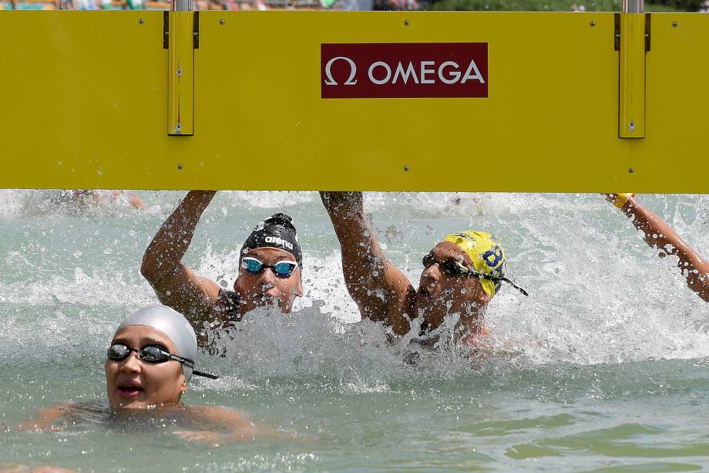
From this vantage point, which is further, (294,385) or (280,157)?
(294,385)

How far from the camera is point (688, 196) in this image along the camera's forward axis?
23.1 meters

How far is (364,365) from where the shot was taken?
959 cm

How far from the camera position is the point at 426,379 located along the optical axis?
9.43m

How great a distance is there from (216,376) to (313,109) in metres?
1.34

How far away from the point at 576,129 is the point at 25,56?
2.16 m

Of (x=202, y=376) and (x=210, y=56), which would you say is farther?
(x=202, y=376)

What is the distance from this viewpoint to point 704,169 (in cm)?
768

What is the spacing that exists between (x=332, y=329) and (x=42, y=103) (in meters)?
2.84

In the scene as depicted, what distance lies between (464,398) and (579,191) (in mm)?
1373

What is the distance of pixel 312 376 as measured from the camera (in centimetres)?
947

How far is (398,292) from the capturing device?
9922 mm

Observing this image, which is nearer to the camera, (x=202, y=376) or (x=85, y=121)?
(x=85, y=121)

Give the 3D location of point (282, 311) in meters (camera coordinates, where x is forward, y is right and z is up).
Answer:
(10.09, -0.37, -0.38)

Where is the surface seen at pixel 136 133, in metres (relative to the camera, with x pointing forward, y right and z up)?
(7.76, -0.85, 0.40)

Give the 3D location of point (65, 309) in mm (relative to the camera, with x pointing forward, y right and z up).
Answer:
(13672, -1989, -503)

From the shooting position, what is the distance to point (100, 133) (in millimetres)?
7754

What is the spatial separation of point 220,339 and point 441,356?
1.13m

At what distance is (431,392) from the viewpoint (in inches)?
352

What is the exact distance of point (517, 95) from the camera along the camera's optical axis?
7711 mm

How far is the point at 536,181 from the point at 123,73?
65.4 inches
